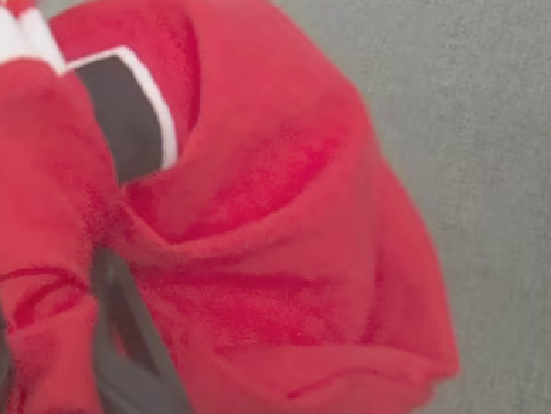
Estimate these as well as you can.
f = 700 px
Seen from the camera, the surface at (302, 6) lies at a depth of 43 cm.
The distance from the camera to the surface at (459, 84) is 39 cm.
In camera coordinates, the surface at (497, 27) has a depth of 43 cm.
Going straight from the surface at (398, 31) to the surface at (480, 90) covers 6 cm.
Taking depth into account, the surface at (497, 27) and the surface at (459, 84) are 6 cm apart.
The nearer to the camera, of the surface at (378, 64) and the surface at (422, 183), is the surface at (422, 183).
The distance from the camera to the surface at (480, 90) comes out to 39 cm.
